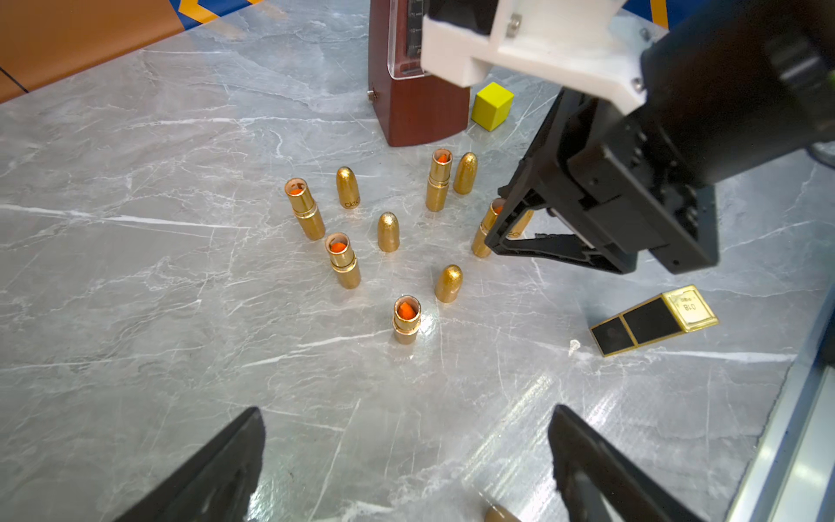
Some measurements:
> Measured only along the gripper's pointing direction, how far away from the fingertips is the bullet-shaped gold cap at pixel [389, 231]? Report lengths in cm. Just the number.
15.7
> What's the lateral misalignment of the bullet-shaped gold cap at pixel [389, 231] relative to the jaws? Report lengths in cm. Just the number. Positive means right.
-1.6
